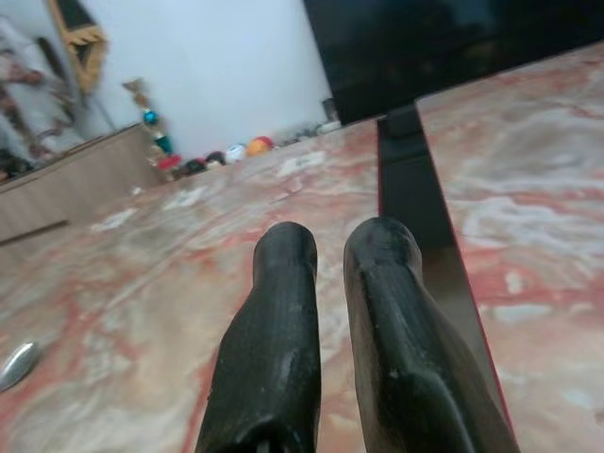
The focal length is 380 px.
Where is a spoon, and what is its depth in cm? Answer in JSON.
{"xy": [18, 362], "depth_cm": 43.1}
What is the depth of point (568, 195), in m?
0.350
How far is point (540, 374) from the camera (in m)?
0.217
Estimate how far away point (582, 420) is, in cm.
19.0
